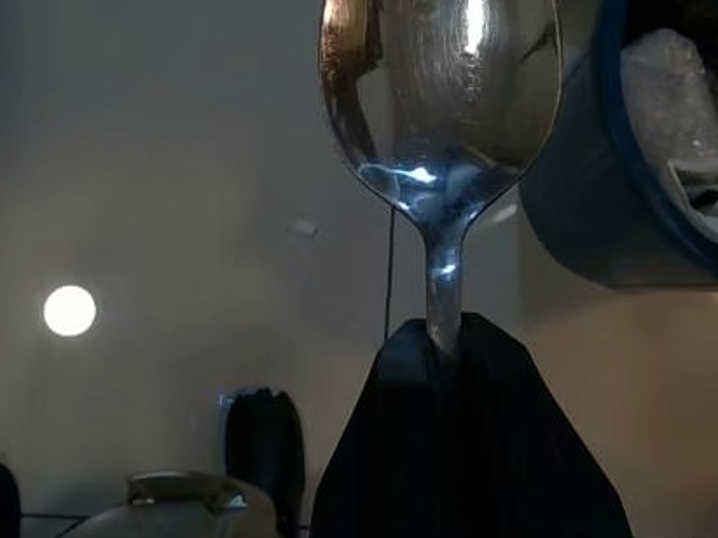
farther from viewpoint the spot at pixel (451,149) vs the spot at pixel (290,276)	spot at pixel (290,276)
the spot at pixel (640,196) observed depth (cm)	38.0
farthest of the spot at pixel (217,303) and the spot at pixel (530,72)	spot at pixel (217,303)
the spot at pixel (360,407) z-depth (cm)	8.7
